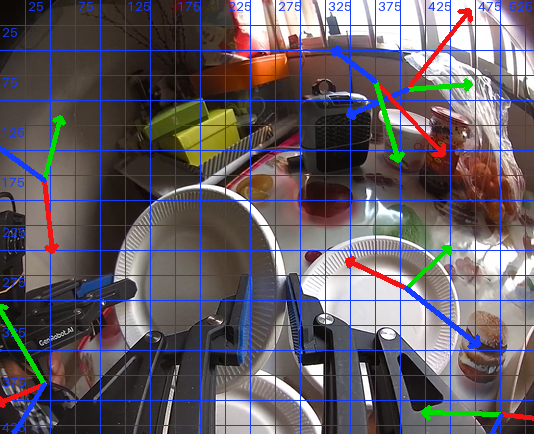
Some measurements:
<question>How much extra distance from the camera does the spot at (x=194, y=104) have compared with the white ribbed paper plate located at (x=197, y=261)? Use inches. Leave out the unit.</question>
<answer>8.1</answer>
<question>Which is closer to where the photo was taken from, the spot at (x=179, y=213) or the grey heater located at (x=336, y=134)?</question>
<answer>spot at (x=179, y=213)</answer>
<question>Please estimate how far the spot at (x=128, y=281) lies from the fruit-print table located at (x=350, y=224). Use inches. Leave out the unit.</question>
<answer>10.2</answer>
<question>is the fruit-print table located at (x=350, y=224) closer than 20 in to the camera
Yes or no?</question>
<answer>yes</answer>
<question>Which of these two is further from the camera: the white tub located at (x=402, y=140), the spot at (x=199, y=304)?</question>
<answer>white tub located at (x=402, y=140)</answer>
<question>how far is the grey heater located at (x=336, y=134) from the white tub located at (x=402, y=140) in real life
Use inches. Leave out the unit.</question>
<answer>5.0</answer>
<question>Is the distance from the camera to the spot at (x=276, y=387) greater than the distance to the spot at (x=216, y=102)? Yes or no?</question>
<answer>no</answer>
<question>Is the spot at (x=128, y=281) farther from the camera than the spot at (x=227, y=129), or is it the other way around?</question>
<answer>spot at (x=227, y=129)</answer>
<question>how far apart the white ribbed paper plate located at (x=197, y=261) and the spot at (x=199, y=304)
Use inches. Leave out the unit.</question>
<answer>1.5</answer>
